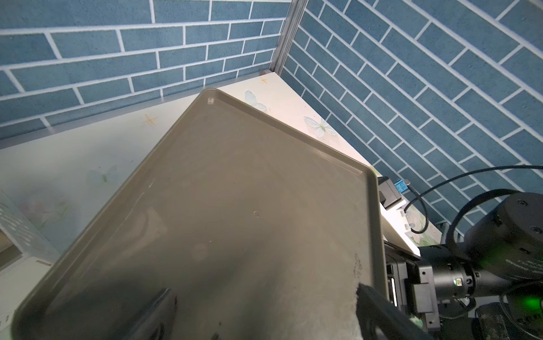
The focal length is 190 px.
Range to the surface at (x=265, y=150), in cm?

17.7 cm

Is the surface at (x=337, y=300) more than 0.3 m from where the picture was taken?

no

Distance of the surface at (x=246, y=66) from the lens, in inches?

23.1 in

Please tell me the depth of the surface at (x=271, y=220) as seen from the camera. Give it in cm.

14.6 cm

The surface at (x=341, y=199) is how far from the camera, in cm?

17.8 cm

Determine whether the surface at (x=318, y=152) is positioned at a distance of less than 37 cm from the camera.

yes

